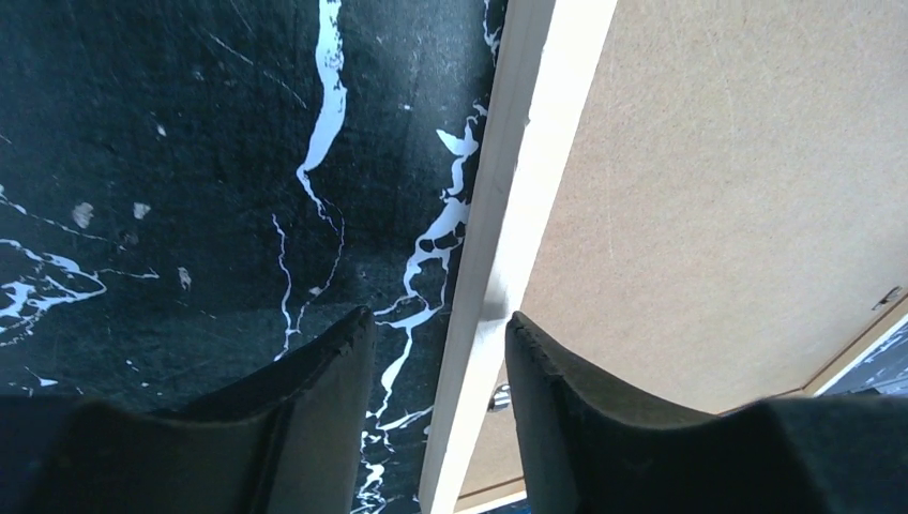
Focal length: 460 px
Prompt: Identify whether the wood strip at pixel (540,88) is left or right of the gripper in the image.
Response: That's right.

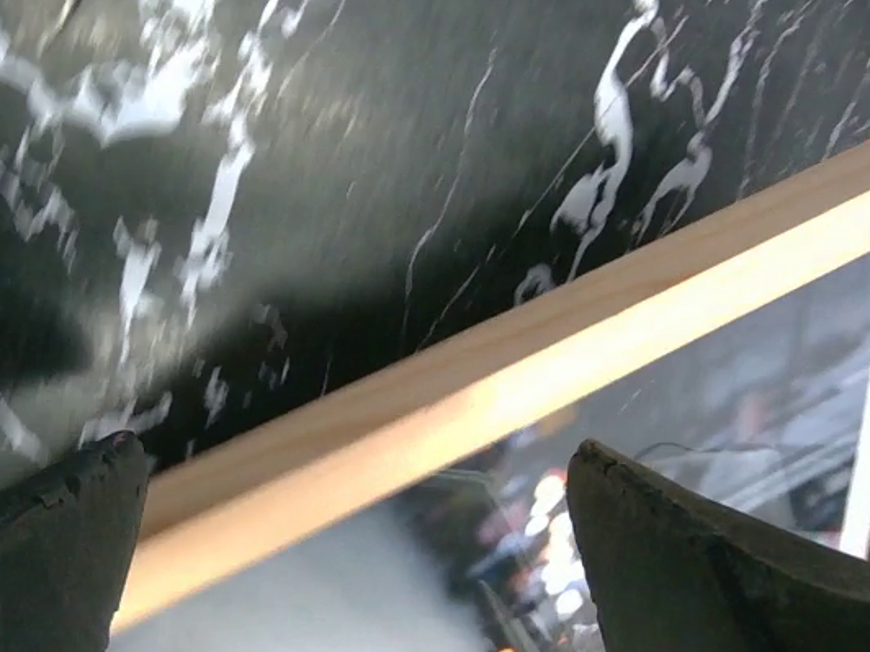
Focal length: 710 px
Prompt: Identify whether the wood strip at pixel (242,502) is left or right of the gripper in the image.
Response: That's left.

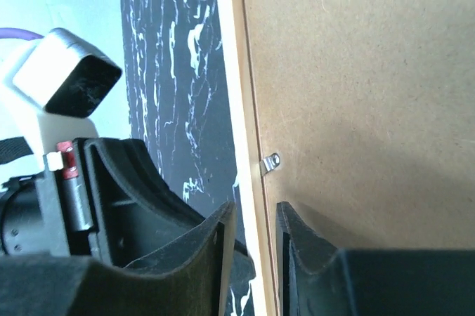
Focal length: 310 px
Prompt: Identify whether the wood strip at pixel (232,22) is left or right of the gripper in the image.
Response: That's left.

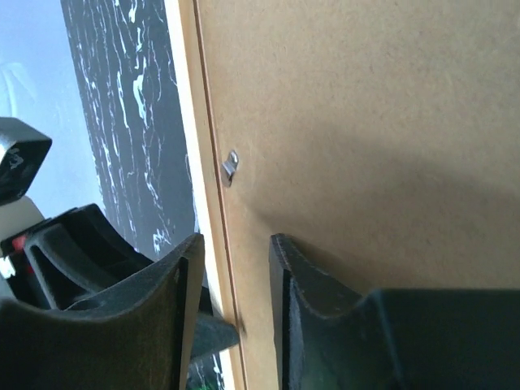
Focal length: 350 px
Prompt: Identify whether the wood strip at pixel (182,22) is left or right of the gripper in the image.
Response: That's left.

